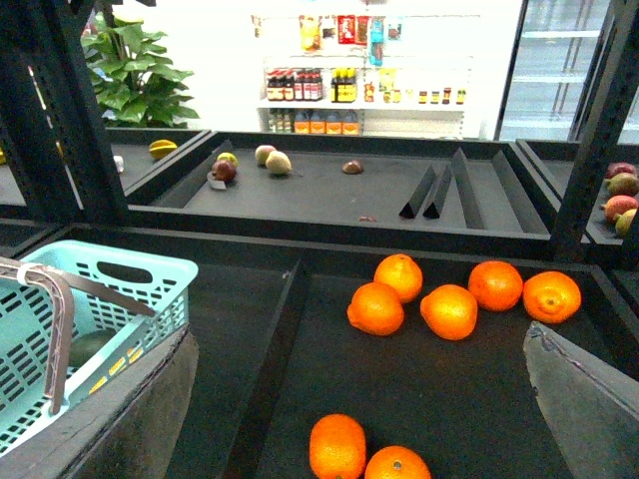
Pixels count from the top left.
### nearer the camera? point (397, 373) or point (471, 293)
point (397, 373)

### Estimate depth: point (620, 301).
0.659 m

### Judging from the image, how far is point (397, 373) from point (601, 114)?
0.524 m

### From the viewpoint of this shot, is point (457, 307) under 0.3 m away? True or false?
false

### Compute the depth of point (452, 411) in camera coordinates.
0.564 m

### Along the viewing direction, how far away is point (601, 114)?
0.625 m

### Estimate depth: point (324, 396).
0.599 m

### Report the point-to-point distance between point (452, 411) and point (324, 396).
0.185 m

